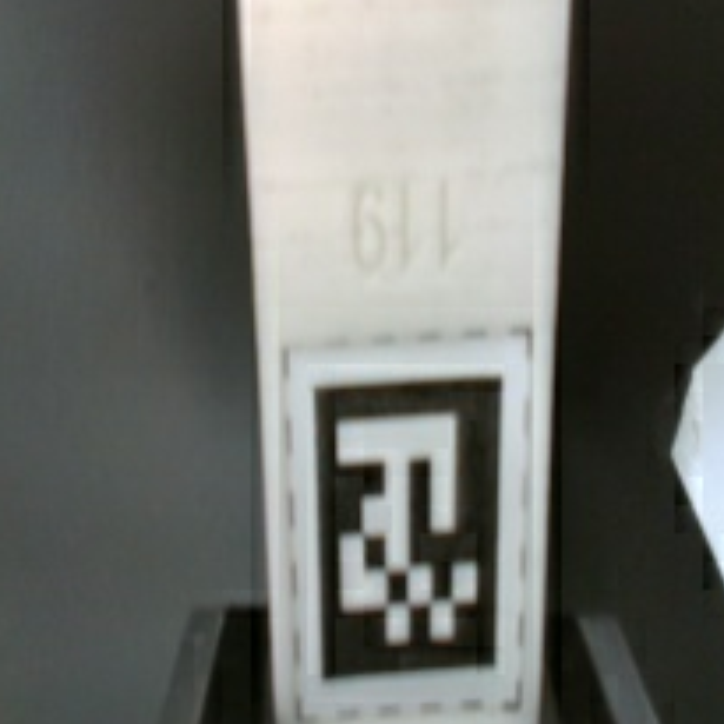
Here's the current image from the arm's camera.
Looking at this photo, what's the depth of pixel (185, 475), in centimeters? ~12.2 centimeters
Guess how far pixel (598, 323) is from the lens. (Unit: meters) ~0.106 meters
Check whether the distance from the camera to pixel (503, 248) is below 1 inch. no
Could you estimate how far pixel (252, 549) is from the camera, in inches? ~4.8 inches
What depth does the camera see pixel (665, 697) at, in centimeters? ~11.6 centimeters
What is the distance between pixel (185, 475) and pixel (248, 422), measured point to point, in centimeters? ~1.6 centimeters
